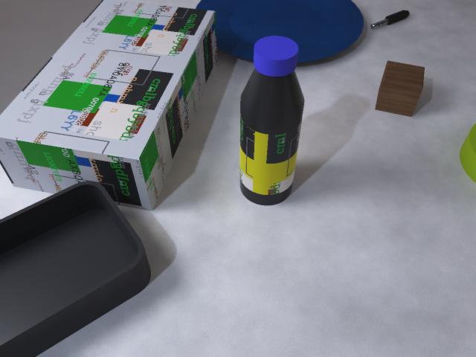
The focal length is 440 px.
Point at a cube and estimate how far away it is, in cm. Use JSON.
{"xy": [400, 88], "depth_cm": 44.4}
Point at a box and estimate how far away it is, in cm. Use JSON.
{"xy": [112, 103], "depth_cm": 37.6}
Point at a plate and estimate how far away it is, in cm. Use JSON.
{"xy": [288, 19], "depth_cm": 59.3}
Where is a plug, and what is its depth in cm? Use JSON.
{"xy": [392, 18], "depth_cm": 58.3}
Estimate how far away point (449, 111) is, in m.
0.471
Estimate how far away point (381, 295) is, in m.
0.329
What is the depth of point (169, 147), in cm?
39.9
